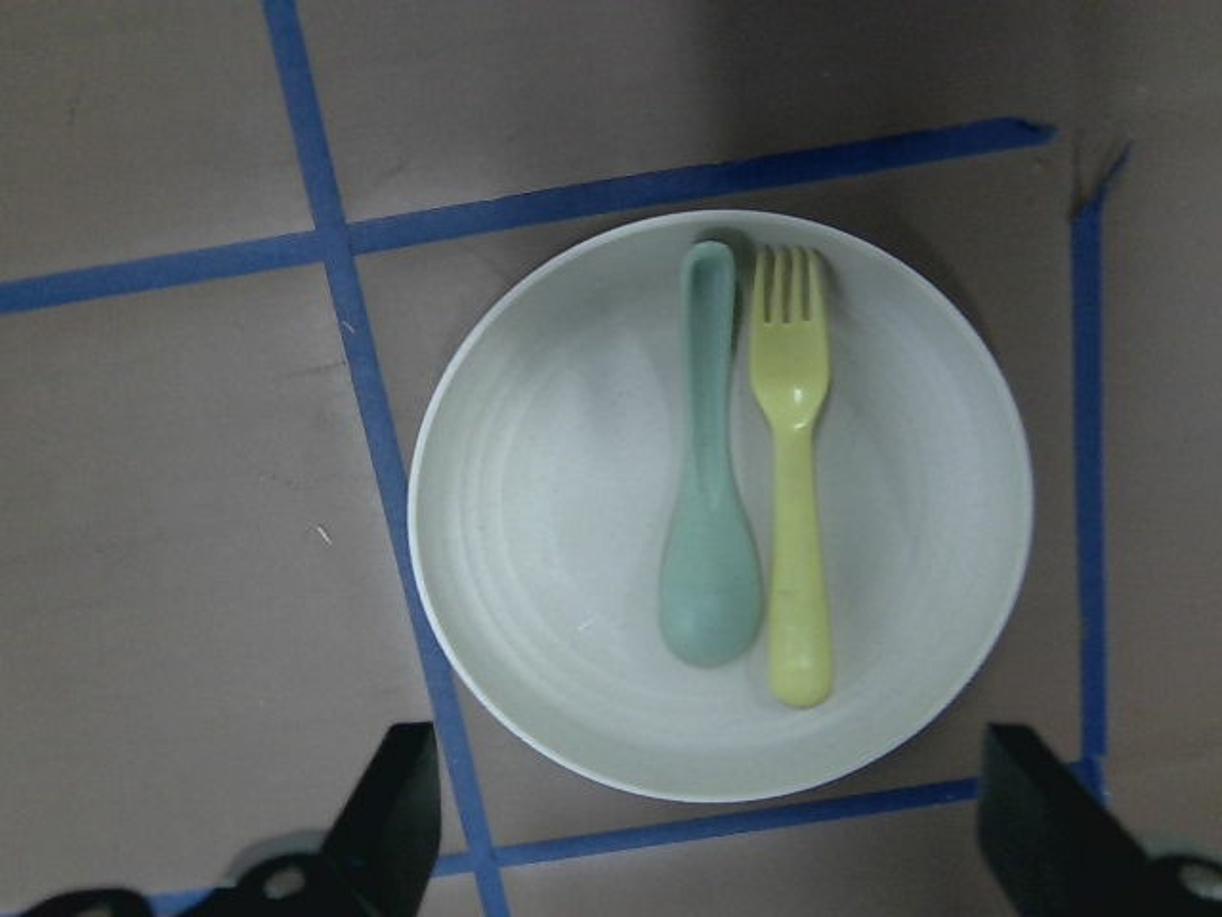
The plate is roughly 202mm across.
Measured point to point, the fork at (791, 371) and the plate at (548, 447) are 85mm apart.
